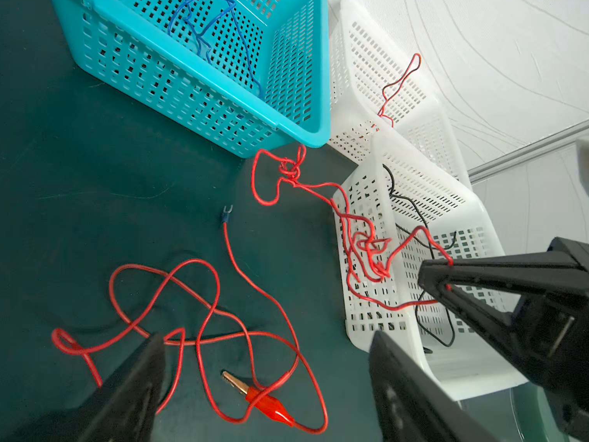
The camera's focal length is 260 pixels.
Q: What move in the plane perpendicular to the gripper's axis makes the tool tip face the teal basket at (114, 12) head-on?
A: Left: 9.0 cm and up: 11.3 cm.
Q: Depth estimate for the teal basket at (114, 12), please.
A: Roughly 15.9 cm.
